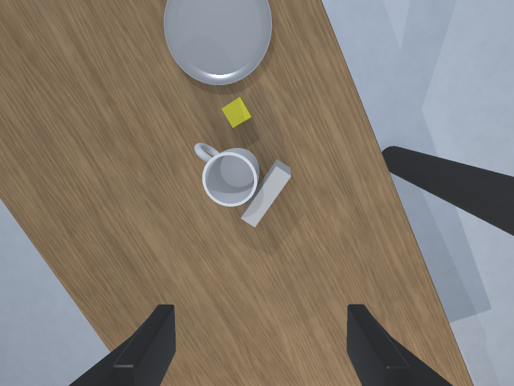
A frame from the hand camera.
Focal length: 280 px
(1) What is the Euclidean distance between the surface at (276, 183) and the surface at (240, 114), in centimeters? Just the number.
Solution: 10.7
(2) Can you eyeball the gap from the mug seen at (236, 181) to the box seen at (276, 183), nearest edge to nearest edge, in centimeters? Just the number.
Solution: 0.5
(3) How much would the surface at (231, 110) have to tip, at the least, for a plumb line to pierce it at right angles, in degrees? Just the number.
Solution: 0
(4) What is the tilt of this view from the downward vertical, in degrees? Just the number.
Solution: 16
